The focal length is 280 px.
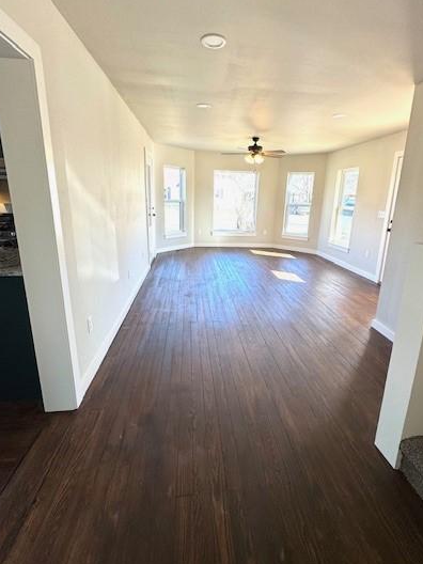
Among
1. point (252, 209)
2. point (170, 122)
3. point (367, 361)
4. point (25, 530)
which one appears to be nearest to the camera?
point (25, 530)

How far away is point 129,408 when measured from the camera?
201 centimetres

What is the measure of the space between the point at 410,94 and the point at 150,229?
4255 mm

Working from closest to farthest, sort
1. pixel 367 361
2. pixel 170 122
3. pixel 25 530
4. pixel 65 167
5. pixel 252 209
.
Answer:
pixel 25 530 → pixel 65 167 → pixel 367 361 → pixel 170 122 → pixel 252 209

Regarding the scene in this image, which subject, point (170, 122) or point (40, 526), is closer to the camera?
point (40, 526)

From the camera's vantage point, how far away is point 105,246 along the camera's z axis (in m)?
2.58

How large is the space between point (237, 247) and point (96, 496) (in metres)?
6.57

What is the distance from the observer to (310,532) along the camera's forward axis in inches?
51.5

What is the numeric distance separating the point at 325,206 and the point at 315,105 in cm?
388

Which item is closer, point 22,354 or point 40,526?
point 40,526

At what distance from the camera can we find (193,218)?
7.30 m

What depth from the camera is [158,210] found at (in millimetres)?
6238

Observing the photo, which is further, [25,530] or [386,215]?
[386,215]

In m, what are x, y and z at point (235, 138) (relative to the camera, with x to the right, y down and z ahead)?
(0.45, -2.68, 4.99)

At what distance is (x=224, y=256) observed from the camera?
645 centimetres

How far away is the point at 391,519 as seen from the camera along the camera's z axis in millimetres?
1361

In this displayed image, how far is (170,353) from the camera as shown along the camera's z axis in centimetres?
265

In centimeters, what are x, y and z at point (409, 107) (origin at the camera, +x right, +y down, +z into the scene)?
(224, -198, 295)

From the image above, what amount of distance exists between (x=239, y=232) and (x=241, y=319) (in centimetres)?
468

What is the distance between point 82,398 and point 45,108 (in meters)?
1.84

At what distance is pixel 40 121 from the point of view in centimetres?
142

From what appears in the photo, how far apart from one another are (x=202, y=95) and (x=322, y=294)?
3154 millimetres

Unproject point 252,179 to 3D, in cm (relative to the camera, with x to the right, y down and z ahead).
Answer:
(110, -274, 723)
